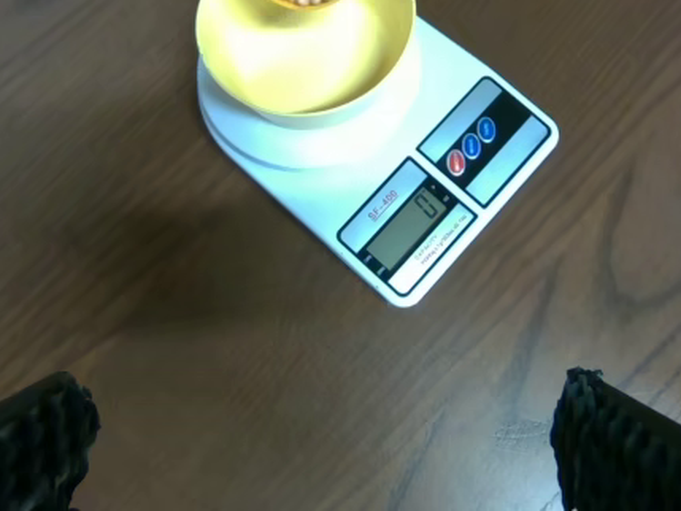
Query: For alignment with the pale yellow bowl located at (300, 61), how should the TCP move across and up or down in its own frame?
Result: Left: 16 millimeters, up: 24 millimeters
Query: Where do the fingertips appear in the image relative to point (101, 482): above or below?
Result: Above
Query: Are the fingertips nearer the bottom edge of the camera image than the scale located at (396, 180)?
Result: Yes
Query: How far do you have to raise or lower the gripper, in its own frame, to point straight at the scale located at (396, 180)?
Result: Down: 41 millimeters
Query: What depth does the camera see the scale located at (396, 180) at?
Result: 313 millimeters
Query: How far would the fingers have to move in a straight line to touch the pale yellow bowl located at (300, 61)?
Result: 254 millimeters
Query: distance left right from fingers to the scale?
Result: Right: 42 millimeters
